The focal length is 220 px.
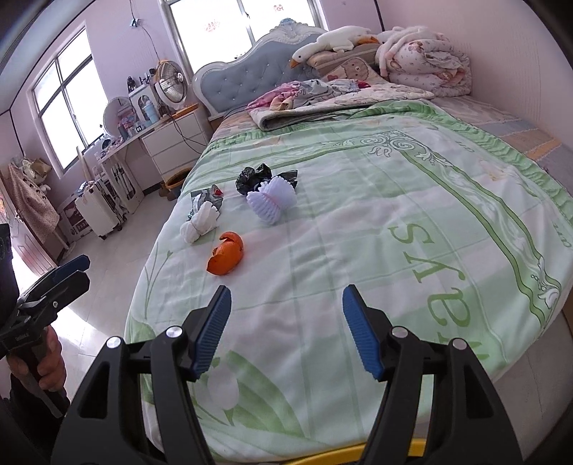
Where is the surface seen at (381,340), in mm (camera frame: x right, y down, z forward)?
(37, 42, 73)

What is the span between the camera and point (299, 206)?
0.38 metres

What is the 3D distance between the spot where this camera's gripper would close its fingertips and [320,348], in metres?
0.11

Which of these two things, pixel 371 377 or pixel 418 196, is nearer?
pixel 371 377

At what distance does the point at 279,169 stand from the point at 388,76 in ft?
4.57

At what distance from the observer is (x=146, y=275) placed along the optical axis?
1.102 feet

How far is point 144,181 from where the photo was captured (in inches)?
87.85

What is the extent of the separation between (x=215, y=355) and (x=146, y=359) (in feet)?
0.57

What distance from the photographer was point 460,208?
0.907 ft

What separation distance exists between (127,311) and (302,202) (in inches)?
52.83

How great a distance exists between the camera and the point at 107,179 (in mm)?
1746

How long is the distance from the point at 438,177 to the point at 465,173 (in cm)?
7.8

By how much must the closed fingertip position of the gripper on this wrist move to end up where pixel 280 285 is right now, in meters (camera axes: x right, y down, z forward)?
(-0.010, 0.028, 0.130)

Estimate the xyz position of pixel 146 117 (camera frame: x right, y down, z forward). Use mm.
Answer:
(-1354, -1096, 1571)

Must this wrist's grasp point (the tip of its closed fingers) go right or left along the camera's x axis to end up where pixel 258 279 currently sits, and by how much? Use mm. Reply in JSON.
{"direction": "left", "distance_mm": 39}

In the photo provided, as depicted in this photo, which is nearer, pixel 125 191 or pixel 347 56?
pixel 347 56

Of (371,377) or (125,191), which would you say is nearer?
(371,377)

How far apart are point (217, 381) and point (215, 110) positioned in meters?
2.16

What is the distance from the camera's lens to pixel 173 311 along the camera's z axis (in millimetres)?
264

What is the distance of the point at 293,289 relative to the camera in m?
0.25

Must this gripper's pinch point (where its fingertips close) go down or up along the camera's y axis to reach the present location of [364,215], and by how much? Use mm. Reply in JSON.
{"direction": "up", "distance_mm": 62}

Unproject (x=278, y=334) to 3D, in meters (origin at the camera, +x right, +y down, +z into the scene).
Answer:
(-0.011, 0.110, 0.217)

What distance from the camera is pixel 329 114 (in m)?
0.78

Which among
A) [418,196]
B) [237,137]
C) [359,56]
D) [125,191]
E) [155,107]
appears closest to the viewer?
[418,196]

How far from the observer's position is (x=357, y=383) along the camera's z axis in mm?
166

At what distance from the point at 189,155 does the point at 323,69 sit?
4.379 ft

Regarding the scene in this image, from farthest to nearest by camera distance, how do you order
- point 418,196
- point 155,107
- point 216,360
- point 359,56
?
point 155,107, point 359,56, point 418,196, point 216,360
